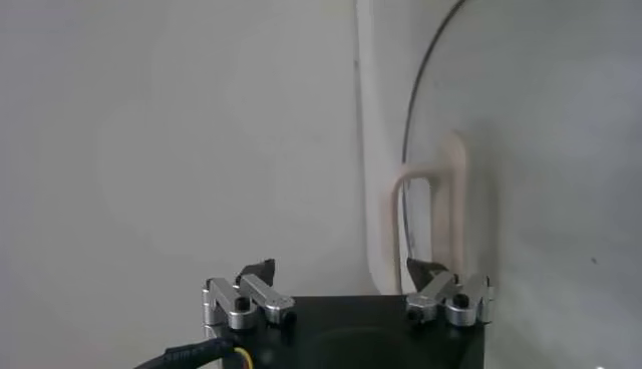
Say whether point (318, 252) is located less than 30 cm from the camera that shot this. No.
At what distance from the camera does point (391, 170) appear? Approximately 38.8 cm.
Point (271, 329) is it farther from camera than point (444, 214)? No.
